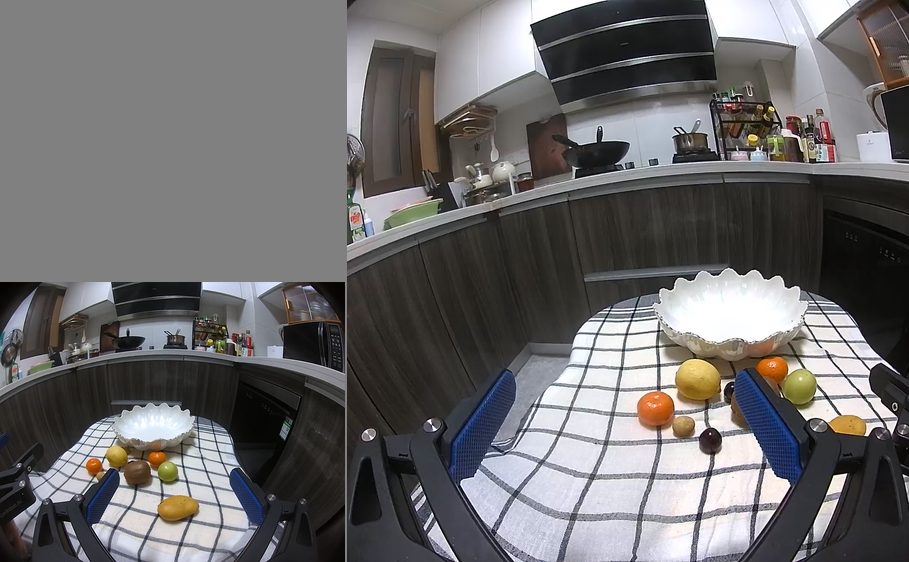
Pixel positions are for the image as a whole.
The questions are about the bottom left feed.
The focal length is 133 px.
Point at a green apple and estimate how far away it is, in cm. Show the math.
Pixel: (167, 471)
Edges: (157, 471), (178, 471)
Size in the image = 178 − 157 = 21 px
True size ≈ 4.7 cm
Depth = focal length × true size / size in the image = 133 × 4.7 / 21 = 29.8 cm
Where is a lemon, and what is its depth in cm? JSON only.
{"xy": [116, 456], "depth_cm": 31.0}
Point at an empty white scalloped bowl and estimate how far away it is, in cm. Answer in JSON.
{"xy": [154, 423], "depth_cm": 54.9}
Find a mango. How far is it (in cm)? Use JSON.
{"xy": [178, 507], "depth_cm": 20.3}
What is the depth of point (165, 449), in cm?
41.1
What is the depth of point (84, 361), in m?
0.85
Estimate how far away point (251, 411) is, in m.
0.65
